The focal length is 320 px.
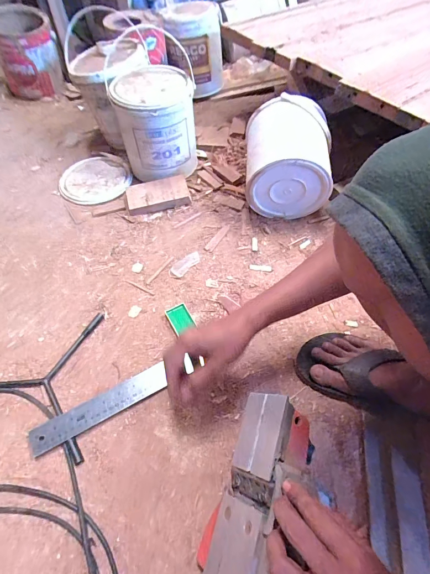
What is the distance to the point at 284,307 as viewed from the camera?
40.5 cm

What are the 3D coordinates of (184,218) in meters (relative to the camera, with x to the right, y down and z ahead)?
(-0.071, -0.162, 0.759)

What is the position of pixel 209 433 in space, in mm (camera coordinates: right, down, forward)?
(-9, 225, 493)

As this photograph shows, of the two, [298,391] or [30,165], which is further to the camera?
[30,165]

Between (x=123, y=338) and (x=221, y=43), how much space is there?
104.3cm

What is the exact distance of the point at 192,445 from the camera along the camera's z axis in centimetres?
48.4

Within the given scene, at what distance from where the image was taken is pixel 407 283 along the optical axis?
0.561 ft

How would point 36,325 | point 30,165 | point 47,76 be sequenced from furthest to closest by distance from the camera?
point 47,76
point 30,165
point 36,325

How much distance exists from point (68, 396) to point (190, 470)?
0.753 ft

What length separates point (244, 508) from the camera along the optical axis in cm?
34.7

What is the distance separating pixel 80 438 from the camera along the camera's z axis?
1.606 feet

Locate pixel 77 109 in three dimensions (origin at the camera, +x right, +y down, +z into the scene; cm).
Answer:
(-45.3, -58.2, 105.6)

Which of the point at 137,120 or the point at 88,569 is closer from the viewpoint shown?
the point at 88,569

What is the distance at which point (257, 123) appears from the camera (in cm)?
69.9

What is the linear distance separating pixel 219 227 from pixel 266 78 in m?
0.749

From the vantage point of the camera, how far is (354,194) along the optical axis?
0.193m

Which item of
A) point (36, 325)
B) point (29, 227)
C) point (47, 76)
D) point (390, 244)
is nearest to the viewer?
point (390, 244)

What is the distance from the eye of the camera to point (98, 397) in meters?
0.519

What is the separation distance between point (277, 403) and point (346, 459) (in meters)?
0.184

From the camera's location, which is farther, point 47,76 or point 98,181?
point 47,76

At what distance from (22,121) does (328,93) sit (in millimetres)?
876

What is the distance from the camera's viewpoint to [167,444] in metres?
0.484

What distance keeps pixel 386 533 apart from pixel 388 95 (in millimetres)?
737
